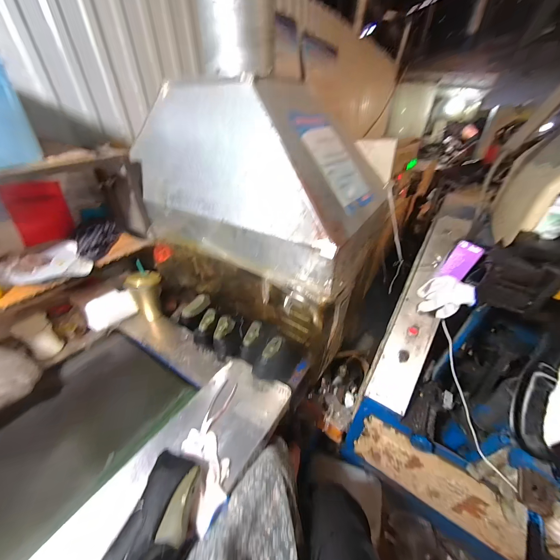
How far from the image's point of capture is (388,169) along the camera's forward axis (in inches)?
32.61

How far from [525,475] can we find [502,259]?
18.37 inches

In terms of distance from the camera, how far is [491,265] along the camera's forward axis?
595 millimetres

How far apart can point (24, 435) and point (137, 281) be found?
1.679 feet

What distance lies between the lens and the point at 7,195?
2.332ft

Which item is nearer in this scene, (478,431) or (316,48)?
(478,431)

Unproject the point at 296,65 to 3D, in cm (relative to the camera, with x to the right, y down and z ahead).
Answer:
(11.0, -143.0, 158.8)

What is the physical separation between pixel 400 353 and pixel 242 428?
0.577m

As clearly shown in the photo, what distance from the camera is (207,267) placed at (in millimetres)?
925

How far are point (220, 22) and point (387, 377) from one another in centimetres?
112.3

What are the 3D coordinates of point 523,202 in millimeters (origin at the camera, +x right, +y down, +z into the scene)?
(656, -210, 643)

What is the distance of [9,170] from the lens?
577mm

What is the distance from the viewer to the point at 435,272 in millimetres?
805

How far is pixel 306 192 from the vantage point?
0.532 metres

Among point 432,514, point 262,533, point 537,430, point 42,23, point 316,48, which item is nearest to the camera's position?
point 537,430

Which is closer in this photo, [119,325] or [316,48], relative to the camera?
[119,325]

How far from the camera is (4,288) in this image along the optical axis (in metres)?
0.674

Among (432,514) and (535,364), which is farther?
(432,514)

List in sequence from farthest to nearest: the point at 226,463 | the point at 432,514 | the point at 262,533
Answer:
the point at 432,514
the point at 226,463
the point at 262,533

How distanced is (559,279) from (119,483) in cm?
104.1

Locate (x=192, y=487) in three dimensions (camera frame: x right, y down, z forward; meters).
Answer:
(-0.170, 0.405, 0.465)

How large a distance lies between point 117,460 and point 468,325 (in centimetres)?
101.0

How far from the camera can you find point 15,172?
1.935 feet
